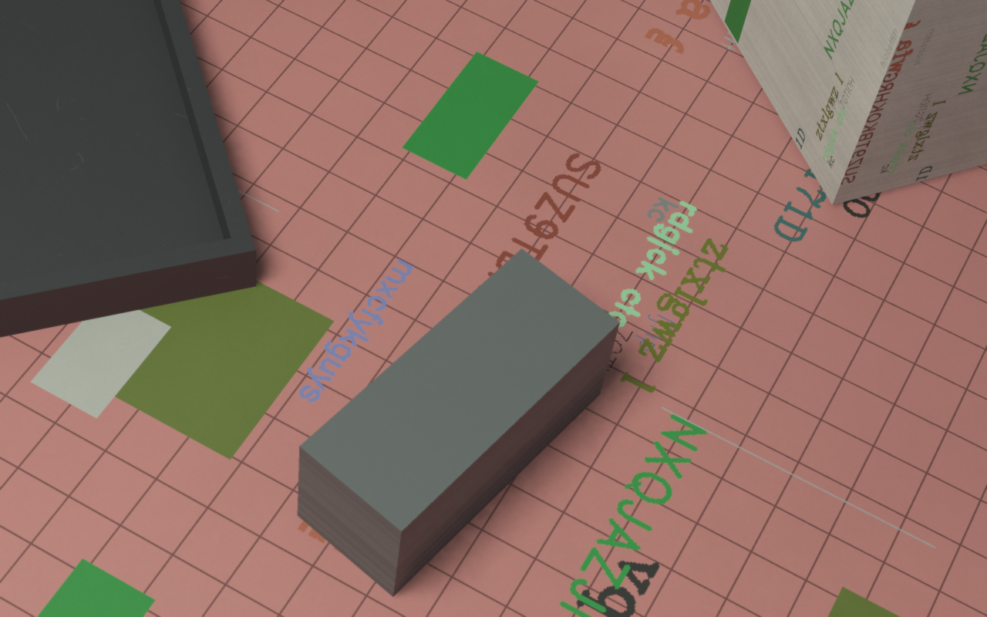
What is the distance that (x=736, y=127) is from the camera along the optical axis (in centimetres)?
42.6

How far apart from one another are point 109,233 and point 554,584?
118 millimetres

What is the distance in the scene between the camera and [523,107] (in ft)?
1.389

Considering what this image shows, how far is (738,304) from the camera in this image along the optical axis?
39.8 cm

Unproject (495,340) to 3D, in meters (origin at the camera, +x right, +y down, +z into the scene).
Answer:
(0.000, 0.006, 0.355)

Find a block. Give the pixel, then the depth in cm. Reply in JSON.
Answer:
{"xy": [454, 420], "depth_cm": 34.4}

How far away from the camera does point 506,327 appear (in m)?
0.357

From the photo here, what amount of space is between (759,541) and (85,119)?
0.169 meters

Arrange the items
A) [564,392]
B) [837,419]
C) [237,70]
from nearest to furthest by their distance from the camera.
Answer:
[564,392]
[837,419]
[237,70]

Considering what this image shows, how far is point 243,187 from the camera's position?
40.2 centimetres

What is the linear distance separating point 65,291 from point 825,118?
0.544ft

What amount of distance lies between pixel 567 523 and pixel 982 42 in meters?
0.130

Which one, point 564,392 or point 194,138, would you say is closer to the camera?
point 564,392

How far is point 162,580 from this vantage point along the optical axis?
349 mm

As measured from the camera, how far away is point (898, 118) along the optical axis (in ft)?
1.298

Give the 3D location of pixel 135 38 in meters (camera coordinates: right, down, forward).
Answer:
(-0.080, -0.061, 0.419)

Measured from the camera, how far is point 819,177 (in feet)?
1.370

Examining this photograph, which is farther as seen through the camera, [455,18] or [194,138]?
[455,18]
